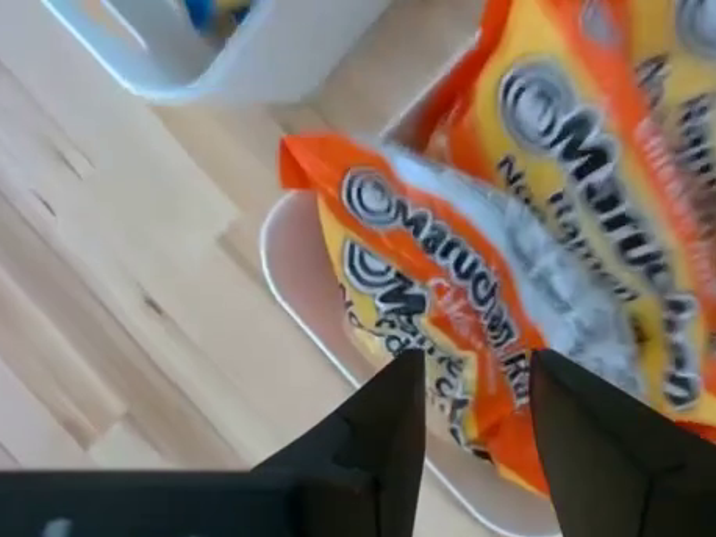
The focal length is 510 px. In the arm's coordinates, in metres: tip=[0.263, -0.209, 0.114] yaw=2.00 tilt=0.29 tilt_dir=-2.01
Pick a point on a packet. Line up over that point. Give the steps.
Packet: at (465, 288)
Spot straight below the gripper: (487, 349)
Offset right in the image ≈ -0.006 m
Offset up in the image ≈ 0.016 m
Image right, in the arm's axes = (cos(yaw), sin(yaw)) = (cos(2.00), sin(2.00)) = (-0.416, 0.909)
Image up, in the arm's axes = (-sin(yaw), cos(yaw)) = (-0.909, -0.416)
Move = offset right · image right + offset up · image up = -0.006 · (-0.416, 0.909) + 0.016 · (-0.909, -0.416) = (-0.012, -0.012) m
New position = tip + move = (0.263, -0.209) + (-0.012, -0.012) = (0.251, -0.221) m
Distance to move = √((-0.012)² + (-0.012)²) = 0.017 m
Lined up to begin with (within 0.02 m)? 0.017 < 0.02, so yes
